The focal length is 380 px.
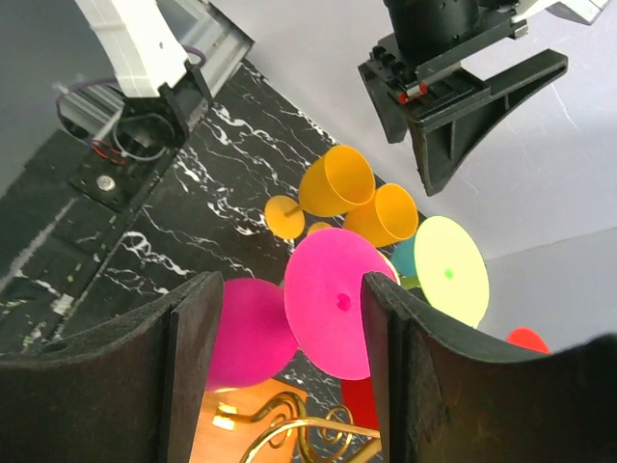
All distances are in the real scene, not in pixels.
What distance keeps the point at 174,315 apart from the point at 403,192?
1.570 feet

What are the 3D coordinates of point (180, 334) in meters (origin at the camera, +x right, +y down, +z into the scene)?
(-0.036, 0.027, 0.105)

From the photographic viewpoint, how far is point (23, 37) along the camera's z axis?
18.03 inches

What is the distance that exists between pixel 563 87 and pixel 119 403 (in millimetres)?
699

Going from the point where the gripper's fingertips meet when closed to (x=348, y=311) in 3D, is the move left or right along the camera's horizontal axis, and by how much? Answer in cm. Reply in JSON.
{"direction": "right", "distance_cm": 2.7}

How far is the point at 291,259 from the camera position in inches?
6.85

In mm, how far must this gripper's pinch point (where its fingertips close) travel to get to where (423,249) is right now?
120

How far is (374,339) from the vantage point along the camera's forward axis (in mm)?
134

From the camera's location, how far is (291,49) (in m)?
0.66

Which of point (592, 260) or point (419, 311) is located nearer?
point (419, 311)

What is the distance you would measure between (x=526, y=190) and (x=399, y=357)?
76.5 cm

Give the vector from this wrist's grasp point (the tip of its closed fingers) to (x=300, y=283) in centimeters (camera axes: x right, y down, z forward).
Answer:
(0.4, 0.5, 2.4)

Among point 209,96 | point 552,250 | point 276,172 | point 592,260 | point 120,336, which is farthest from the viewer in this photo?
point 552,250

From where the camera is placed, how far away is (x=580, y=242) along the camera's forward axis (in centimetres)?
78.2

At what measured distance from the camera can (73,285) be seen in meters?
0.41

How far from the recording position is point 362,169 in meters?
0.51

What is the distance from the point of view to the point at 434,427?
7.6 centimetres

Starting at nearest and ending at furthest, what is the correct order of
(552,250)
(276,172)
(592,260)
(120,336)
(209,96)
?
(120,336)
(209,96)
(276,172)
(592,260)
(552,250)

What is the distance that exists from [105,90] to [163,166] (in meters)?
0.12

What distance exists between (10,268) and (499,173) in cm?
77.4

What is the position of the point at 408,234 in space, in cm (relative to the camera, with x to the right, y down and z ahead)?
(13.7, 0.0, 52.5)

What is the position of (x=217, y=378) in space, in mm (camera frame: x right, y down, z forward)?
(-56, 88, 231)

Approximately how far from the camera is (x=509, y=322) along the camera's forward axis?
80.8 cm

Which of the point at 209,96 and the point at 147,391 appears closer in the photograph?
the point at 147,391

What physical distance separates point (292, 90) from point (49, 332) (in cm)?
55.5

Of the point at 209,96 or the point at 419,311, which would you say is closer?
the point at 419,311

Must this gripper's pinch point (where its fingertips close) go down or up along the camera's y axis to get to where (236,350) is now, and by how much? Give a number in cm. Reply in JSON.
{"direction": "down", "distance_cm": 5.1}
